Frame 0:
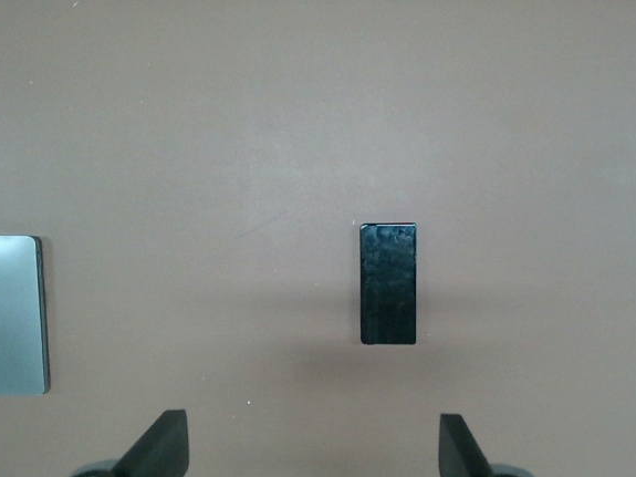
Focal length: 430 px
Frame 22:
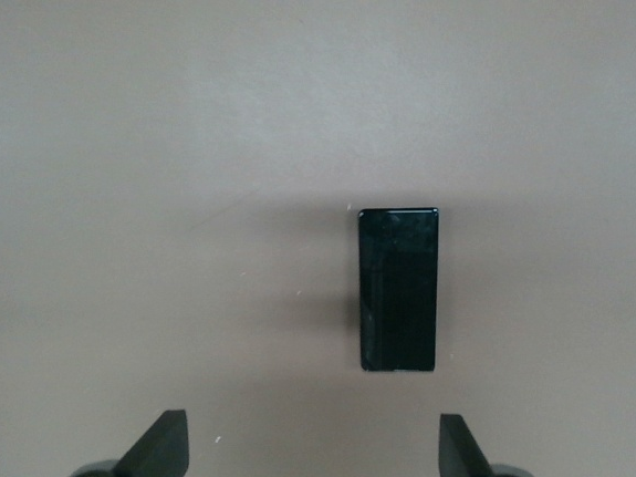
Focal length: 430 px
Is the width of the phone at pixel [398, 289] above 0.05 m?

yep

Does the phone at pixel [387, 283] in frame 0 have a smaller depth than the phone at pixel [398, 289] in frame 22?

nope

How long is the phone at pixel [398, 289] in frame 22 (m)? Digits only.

0.15

